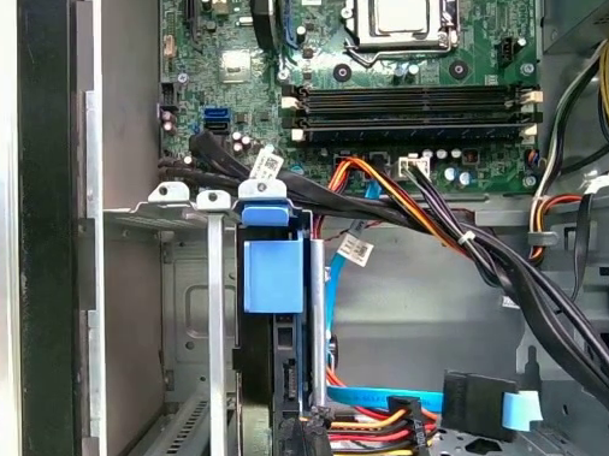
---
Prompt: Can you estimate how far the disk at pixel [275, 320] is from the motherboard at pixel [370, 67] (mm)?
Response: 206 mm

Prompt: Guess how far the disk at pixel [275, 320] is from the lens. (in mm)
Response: 174 mm

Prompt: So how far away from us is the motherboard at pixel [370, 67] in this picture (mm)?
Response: 317 mm

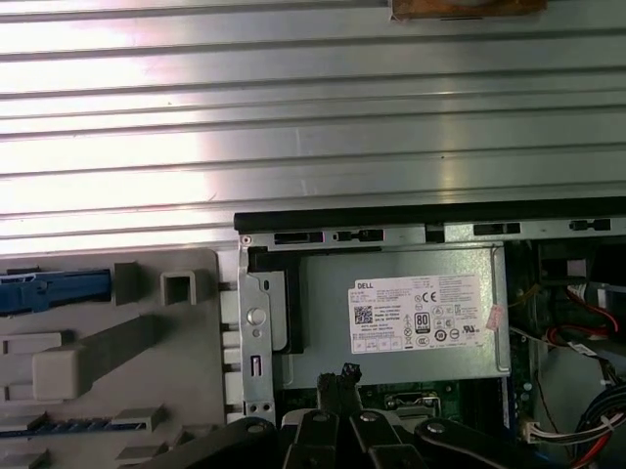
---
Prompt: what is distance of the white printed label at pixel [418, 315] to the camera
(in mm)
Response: 223 mm

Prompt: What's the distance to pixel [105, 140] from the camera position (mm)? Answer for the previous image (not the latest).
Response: 221 mm

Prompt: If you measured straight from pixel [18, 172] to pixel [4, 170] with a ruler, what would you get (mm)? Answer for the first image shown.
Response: 213 mm

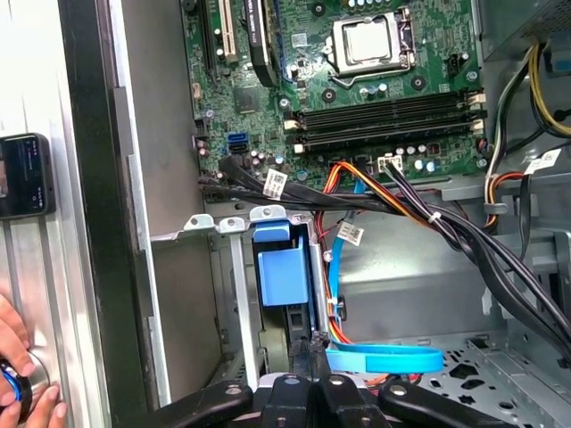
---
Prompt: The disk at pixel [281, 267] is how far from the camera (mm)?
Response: 167 mm

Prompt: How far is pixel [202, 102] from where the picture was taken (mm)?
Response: 311 mm

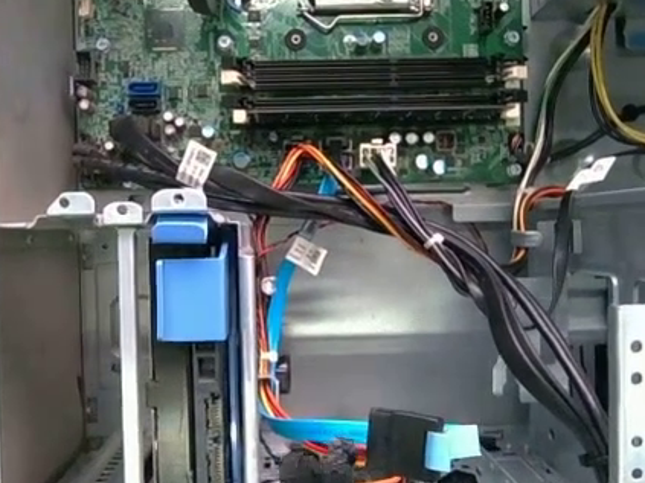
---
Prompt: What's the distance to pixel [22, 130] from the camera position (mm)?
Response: 249 mm

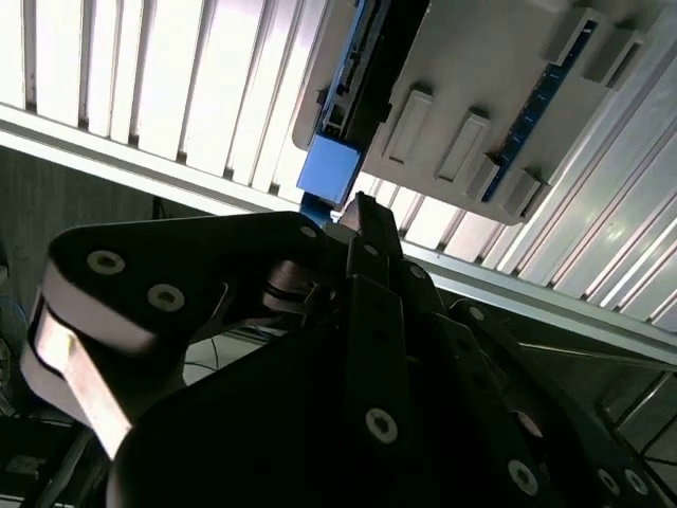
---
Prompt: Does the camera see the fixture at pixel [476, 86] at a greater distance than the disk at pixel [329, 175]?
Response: Yes

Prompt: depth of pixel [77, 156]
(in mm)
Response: 342 mm

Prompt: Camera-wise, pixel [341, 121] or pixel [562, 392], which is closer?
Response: Pixel [562, 392]

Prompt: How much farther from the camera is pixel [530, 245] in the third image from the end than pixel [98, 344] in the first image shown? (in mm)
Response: 75 mm

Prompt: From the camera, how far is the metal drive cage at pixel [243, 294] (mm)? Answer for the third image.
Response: 173 mm

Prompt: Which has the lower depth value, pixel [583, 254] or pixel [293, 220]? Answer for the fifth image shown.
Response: Pixel [293, 220]

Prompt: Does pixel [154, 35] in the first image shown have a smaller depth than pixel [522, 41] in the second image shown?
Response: Yes

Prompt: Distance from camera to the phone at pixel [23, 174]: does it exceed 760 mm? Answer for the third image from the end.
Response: No

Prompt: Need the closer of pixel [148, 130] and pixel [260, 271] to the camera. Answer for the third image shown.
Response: Pixel [260, 271]

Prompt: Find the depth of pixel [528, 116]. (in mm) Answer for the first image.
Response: 301 mm

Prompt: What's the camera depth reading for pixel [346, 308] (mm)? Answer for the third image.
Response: 322 mm

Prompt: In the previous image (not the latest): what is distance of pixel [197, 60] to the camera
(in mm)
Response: 323 mm

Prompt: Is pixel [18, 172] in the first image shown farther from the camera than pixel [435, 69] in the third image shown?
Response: No

